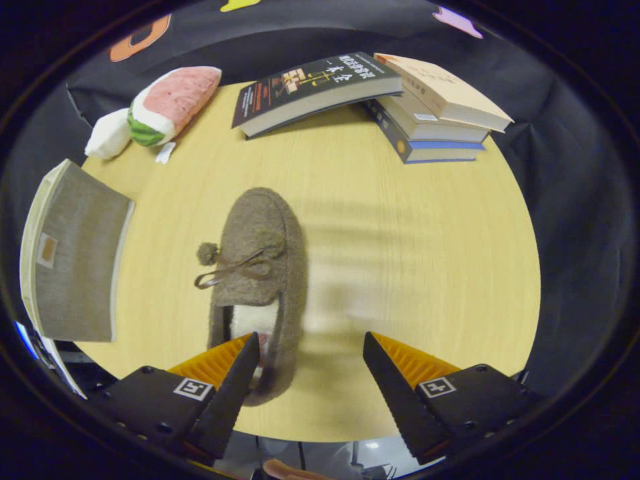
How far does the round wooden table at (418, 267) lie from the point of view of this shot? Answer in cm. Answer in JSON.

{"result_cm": 21.7}

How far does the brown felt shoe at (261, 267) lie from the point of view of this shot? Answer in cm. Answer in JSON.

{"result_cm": 16.0}

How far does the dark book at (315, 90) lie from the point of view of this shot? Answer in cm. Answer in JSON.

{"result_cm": 22.1}

